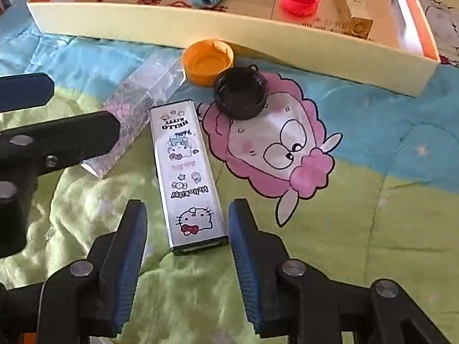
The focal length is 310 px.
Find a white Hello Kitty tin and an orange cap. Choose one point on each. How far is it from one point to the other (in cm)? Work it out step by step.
White Hello Kitty tin: pixel (194, 221), depth ≈ 13.0 cm
Orange cap: pixel (206, 59), depth ≈ 19.0 cm
Difference in the image plane ≈ 8.2 cm
Depth difference = 19.0 − 13.0 = 6.0 cm
Straight-line distance = √(difference in the image plane² + depth difference²) = √(8.2² + 6.0²) = 10.2 cm
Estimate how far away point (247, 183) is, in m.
0.15
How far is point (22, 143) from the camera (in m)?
0.09
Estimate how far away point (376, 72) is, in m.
0.17
